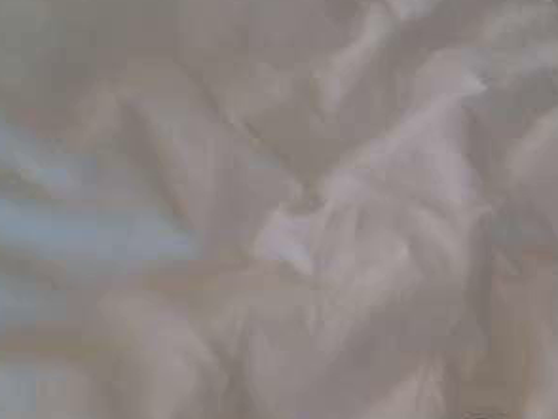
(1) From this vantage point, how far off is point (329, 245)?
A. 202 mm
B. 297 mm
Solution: B
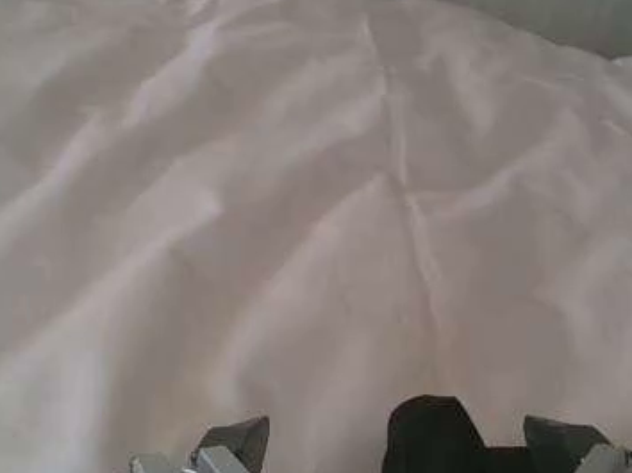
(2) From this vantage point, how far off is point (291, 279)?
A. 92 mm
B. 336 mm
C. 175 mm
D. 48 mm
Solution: B
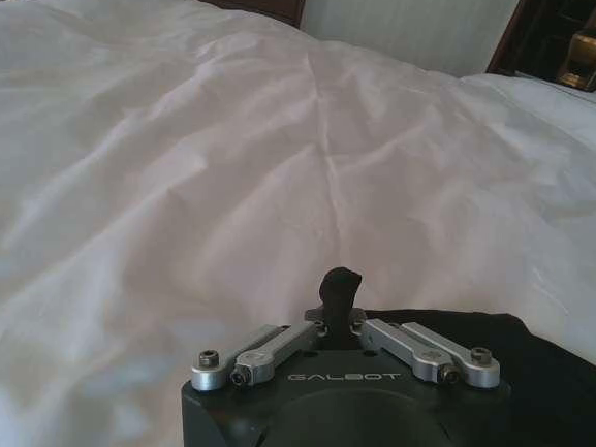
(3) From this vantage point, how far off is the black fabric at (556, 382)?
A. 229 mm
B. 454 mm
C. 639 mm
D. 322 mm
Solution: A
